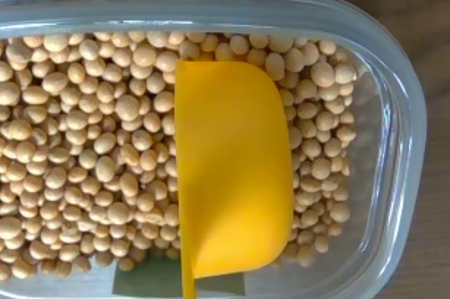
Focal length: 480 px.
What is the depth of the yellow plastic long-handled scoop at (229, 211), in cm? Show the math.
Real size: about 3.3 cm
Edges: (180, 214), (291, 209)
Size in the image = sqrt((291 - 180)^2 + (214 - 209)^2) = 111 px
Distance from the camera = focal length * real size / size in the image = 480 * 3.3 / 111 = 14.3 cm
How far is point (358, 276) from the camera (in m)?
0.16
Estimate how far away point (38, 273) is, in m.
0.17
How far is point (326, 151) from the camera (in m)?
0.16
